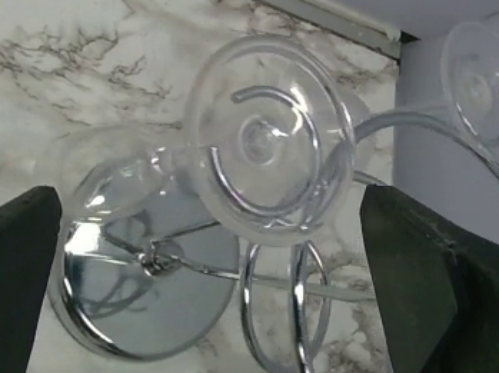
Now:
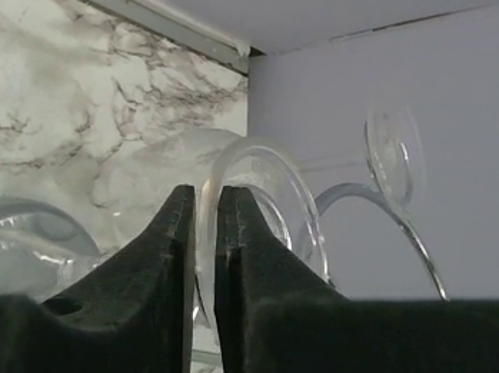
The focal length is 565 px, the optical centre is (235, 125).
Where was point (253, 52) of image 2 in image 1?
[405, 37]
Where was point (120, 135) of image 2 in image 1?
hidden
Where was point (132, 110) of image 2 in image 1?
hidden
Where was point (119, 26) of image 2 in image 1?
[258, 9]
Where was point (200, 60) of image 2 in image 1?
[343, 42]
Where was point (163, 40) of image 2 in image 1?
[303, 23]
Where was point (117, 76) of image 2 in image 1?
hidden
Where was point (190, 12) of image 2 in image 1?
out of view
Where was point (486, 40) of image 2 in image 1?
out of view
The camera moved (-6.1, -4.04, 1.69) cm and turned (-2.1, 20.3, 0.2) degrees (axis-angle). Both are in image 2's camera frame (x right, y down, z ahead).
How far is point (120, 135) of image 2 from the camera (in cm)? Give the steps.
Same point in image 1: hidden, so can't triangulate
Estimated depth ≈ 44.8 cm
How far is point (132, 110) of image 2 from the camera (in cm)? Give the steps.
Same point in image 1: hidden, so can't triangulate
Estimated depth ≈ 46.1 cm
